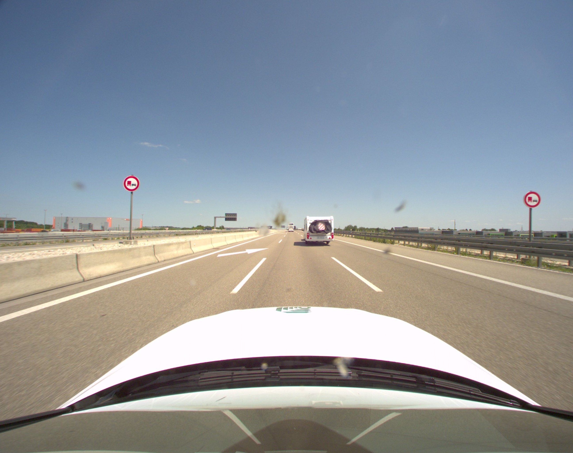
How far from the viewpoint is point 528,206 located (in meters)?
9.77

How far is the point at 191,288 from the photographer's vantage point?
5.48m

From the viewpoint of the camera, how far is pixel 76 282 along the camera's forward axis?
611 cm

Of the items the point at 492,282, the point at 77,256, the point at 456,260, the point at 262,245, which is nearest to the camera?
the point at 492,282

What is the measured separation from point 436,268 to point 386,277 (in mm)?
2720

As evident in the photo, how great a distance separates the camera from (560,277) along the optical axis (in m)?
6.27

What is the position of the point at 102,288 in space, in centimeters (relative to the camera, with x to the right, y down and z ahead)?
(-490, 162, 558)

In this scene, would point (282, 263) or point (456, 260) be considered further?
point (456, 260)

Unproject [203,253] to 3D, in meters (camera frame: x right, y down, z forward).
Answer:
(-5.38, 1.74, 13.20)

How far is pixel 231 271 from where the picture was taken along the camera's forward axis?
25.1ft

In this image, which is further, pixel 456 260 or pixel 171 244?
pixel 171 244

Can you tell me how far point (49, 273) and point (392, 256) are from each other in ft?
42.0

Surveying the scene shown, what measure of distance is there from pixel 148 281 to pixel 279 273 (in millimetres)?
3930

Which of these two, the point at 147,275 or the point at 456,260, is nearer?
the point at 147,275

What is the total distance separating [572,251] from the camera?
7.21m

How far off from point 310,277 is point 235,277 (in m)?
2.35

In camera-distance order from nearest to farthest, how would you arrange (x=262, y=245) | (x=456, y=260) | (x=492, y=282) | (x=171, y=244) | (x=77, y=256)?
(x=492, y=282)
(x=77, y=256)
(x=456, y=260)
(x=171, y=244)
(x=262, y=245)

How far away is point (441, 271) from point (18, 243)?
117 feet

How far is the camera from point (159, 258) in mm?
10117

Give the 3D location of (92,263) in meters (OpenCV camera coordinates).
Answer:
(-6.31, 1.19, 6.83)

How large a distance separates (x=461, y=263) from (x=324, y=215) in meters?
9.68

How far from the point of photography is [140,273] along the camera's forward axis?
24.4ft

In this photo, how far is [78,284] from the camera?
19.8 ft
